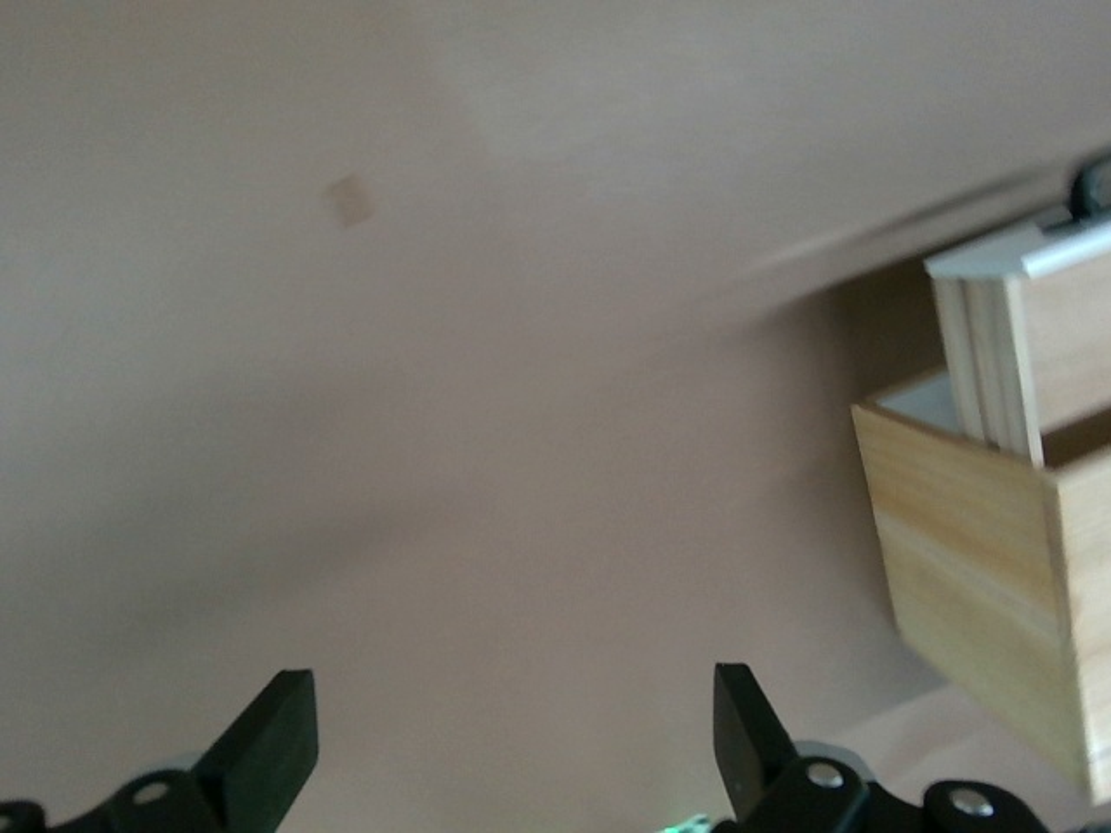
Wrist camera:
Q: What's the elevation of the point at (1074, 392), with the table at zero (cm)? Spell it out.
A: Eleven centimetres.
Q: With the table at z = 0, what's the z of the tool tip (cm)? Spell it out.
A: Thirty-seven centimetres.
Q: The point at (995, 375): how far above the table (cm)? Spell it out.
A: Fifteen centimetres.
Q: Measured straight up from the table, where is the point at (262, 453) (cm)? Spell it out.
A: Zero centimetres.
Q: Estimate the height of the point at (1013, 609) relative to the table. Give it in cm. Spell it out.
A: Sixteen centimetres.
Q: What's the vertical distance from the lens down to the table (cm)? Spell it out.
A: Fifty-one centimetres.
